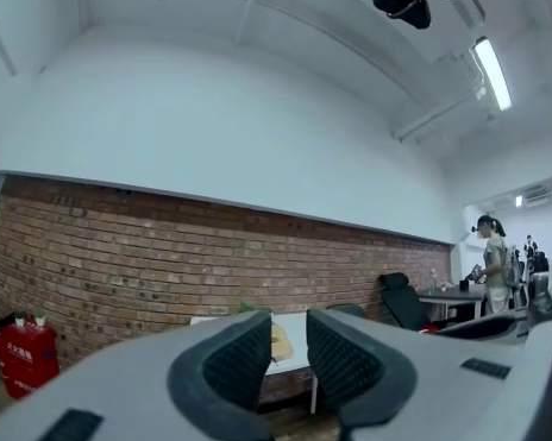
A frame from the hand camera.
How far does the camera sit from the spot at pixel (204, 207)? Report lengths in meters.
Approximately 1.069 m
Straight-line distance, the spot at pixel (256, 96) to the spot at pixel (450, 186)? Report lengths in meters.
Approximately 3.731 m
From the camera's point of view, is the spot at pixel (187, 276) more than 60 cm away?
Yep
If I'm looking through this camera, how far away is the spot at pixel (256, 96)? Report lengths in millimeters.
Approximately 1244 mm
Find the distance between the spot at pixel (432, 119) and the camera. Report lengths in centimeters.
Approximately 155.5 cm
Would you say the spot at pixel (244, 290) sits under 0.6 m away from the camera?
Nope
